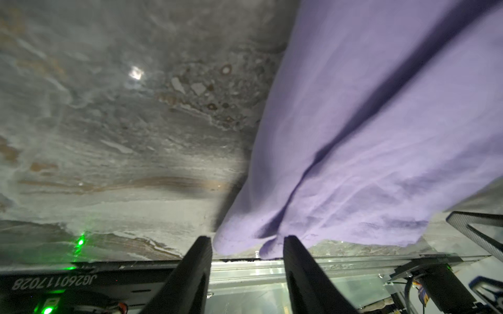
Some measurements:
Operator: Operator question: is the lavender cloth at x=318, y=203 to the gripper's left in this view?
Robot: No
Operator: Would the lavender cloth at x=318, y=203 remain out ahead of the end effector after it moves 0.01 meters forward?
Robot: Yes
